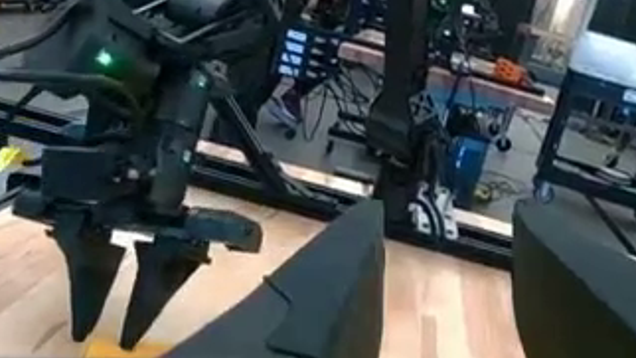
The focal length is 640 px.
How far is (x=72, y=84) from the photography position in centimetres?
41.9

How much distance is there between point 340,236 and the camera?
88mm

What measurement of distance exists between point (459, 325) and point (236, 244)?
262 millimetres

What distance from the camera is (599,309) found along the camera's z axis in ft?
0.22

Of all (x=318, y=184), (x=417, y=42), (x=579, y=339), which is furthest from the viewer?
(x=318, y=184)

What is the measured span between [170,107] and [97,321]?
16.5 centimetres

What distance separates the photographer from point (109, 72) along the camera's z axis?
42.5 centimetres

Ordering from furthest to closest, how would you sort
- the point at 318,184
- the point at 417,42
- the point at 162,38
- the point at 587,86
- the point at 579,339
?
1. the point at 587,86
2. the point at 318,184
3. the point at 417,42
4. the point at 162,38
5. the point at 579,339

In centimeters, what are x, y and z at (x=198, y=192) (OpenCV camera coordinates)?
(-13.9, 1.5, 77.6)

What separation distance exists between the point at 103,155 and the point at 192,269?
3.98 inches

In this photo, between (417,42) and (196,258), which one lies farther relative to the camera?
(417,42)

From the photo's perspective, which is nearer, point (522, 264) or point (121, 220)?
point (522, 264)

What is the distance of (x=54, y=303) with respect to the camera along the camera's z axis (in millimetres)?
499

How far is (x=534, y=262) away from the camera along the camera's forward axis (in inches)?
3.42

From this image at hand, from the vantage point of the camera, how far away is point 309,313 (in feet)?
0.22

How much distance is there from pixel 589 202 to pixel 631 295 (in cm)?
395.6

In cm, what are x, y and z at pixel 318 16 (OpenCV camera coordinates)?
(0.8, -66.2, 256.4)

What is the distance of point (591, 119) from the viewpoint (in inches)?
144.65

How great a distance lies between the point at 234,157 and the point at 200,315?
37.1cm

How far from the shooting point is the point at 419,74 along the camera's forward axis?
2.249ft

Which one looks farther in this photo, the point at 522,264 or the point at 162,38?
the point at 162,38

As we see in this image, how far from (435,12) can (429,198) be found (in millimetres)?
235

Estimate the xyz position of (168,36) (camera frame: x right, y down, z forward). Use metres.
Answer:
(-0.103, -0.100, 0.452)
